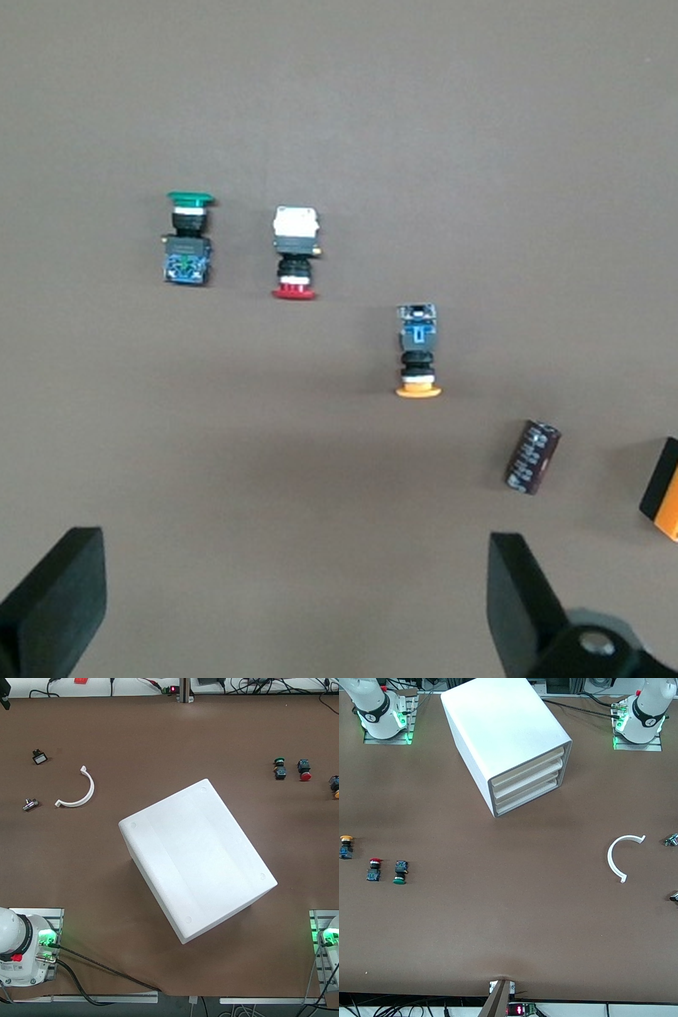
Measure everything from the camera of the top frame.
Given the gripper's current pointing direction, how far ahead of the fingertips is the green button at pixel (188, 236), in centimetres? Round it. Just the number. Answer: 42
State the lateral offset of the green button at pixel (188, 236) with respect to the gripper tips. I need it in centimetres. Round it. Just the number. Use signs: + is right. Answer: -12
